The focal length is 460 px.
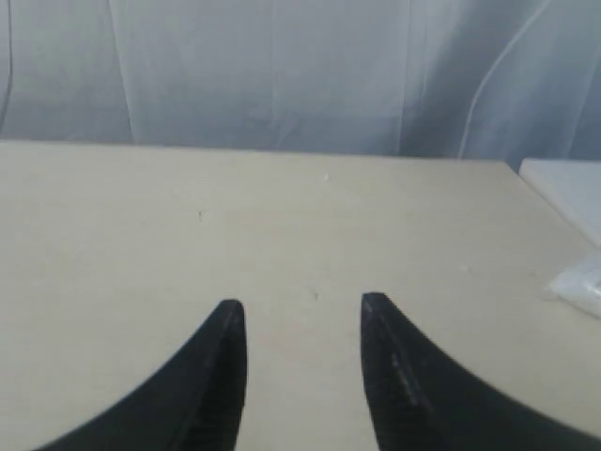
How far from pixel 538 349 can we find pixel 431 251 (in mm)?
128

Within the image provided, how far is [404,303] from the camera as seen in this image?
379 mm

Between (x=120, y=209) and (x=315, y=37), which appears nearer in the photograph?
(x=120, y=209)

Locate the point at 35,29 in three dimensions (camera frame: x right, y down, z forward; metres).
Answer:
(-0.335, -0.223, 0.593)

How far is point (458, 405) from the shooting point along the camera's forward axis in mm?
69

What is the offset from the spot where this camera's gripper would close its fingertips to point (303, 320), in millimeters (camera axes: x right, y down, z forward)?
(2, 55, 237)

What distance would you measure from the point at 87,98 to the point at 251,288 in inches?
16.36

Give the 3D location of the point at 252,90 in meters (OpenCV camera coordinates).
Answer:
(-0.064, -0.156, 0.634)

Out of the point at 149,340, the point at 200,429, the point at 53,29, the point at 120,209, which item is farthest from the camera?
the point at 53,29

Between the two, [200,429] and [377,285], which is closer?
[200,429]

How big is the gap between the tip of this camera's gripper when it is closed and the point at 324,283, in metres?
0.28

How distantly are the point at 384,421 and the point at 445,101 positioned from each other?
609mm

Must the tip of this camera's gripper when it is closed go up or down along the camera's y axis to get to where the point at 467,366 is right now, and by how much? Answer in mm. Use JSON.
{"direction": "down", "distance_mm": 79}

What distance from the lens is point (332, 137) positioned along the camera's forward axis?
2.195 feet

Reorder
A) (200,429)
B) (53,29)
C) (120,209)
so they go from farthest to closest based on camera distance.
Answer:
(53,29) > (120,209) > (200,429)

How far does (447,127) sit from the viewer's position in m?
0.67

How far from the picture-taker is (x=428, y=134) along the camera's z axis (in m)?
0.67

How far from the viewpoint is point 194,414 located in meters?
0.07

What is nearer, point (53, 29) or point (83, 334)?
point (83, 334)

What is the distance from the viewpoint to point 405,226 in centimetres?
48.2

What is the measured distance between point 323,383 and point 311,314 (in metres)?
0.07

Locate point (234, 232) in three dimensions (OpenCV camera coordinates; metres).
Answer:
(-0.063, 0.027, 0.450)

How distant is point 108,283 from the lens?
1.239 feet

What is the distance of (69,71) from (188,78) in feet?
0.51

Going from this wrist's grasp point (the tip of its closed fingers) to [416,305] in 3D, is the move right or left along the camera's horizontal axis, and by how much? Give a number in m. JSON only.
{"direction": "right", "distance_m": 0.094}

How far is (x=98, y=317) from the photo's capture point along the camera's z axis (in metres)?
0.35

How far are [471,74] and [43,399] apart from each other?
0.59 m
